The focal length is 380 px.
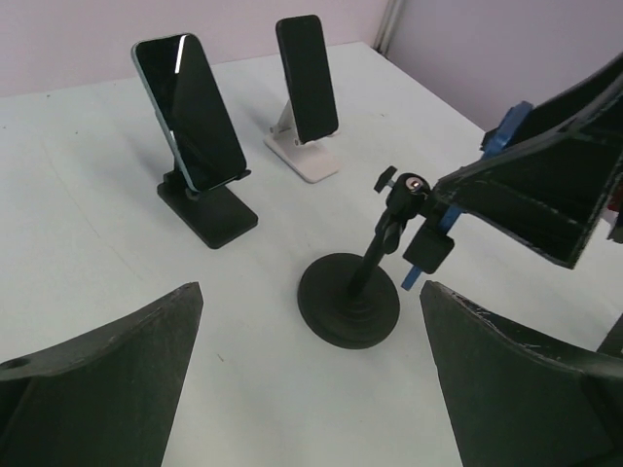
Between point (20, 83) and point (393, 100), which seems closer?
point (20, 83)

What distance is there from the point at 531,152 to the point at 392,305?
264 millimetres

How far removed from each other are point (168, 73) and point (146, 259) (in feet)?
0.608

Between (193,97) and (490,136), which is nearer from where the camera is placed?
(490,136)

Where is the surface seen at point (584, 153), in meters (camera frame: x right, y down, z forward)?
(0.118, -0.037, 0.165)

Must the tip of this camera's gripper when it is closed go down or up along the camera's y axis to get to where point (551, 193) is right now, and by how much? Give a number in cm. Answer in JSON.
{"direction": "up", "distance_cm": 3.9}

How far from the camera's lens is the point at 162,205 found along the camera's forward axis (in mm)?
443

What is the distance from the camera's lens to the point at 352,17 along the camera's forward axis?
2.612ft

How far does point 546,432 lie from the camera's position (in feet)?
0.229

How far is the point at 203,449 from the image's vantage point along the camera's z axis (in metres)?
0.301

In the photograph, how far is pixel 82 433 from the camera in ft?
0.240

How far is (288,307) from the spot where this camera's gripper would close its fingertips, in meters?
0.255

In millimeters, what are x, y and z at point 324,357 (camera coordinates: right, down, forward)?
(10, 118, 371)

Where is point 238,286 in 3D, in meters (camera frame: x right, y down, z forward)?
(-0.081, 0.052, 0.399)

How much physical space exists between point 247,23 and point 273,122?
0.676 feet

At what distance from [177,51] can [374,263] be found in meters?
0.273

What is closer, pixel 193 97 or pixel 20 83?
pixel 193 97

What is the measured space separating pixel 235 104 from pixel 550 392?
607 mm

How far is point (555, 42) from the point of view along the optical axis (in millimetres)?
644

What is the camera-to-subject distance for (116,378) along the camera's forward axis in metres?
0.086

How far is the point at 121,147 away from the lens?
48.9cm

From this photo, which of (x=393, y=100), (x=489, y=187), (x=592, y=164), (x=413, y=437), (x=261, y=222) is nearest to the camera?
(x=592, y=164)

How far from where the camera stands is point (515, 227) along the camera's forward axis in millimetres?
200

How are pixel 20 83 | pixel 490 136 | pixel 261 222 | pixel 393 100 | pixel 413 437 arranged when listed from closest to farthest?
pixel 490 136, pixel 413 437, pixel 261 222, pixel 20 83, pixel 393 100

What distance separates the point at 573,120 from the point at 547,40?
0.641 meters

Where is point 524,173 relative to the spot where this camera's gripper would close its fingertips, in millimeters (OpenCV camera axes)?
(105, -49, 38)

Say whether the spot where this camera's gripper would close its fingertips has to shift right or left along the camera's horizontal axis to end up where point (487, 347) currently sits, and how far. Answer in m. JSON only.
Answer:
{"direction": "right", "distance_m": 0.044}
